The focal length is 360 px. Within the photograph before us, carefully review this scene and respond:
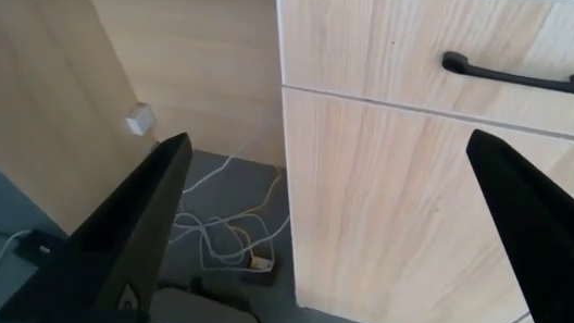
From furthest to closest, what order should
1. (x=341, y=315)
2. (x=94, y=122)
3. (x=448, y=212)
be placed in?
(x=94, y=122) > (x=341, y=315) > (x=448, y=212)

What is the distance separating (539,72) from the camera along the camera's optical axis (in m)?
0.253

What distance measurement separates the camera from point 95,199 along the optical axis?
49.29 inches

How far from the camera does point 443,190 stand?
39.5 cm

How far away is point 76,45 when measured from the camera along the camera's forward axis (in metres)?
1.036

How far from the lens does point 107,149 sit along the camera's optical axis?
1.246 meters

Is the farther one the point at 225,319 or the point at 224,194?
the point at 224,194

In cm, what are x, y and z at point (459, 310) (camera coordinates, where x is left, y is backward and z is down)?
(-32.8, -66.3, 28.4)

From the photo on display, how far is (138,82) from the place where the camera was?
4.117 feet

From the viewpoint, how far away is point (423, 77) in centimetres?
28.7

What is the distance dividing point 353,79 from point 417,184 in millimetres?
161

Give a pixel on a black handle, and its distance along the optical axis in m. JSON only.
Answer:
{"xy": [521, 78], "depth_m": 0.247}

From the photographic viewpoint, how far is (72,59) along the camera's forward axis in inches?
40.79

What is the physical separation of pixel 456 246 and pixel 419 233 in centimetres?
5.4

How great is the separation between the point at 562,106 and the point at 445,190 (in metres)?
0.152

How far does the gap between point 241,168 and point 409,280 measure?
0.866 m

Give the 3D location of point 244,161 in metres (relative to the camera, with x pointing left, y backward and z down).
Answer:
(0.162, -1.387, 0.001)

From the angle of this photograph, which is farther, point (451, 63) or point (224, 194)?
point (224, 194)
